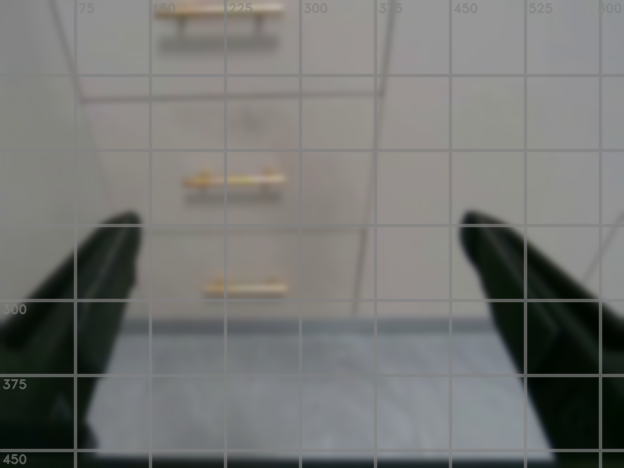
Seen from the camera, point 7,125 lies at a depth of 57cm.
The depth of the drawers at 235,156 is 63cm.
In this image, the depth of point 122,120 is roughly 58cm.
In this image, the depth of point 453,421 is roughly 79cm.
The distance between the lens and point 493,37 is 55cm.
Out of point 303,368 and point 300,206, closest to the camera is point 300,206.
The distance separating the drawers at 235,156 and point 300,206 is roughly 14cm.
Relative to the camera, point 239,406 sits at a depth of 77cm.
